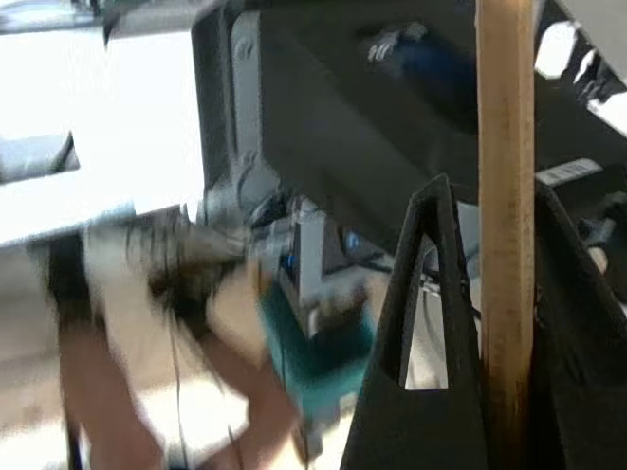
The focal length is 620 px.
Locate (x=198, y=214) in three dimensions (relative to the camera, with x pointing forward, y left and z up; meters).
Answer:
(0.511, 0.089, 0.017)

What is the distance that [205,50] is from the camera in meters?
0.428

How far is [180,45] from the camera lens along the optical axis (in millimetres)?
417

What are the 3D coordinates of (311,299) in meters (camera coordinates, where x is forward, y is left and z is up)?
(0.624, 0.000, -0.064)

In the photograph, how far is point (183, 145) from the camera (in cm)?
46.1

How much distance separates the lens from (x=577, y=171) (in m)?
0.302

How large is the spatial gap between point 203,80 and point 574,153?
25.6 centimetres

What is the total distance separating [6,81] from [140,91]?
0.241ft

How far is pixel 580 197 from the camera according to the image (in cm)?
29.0

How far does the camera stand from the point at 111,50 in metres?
0.398

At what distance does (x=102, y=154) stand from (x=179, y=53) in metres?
0.088

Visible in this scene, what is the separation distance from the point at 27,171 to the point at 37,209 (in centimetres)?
3.1

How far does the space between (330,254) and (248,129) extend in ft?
0.544

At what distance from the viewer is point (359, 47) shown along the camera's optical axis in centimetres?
39.4

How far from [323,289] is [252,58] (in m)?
0.262

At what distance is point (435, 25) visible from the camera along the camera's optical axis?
1.419 feet

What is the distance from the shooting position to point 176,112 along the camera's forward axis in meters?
0.442

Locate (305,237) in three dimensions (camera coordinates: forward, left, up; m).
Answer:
(0.577, 0.006, -0.002)
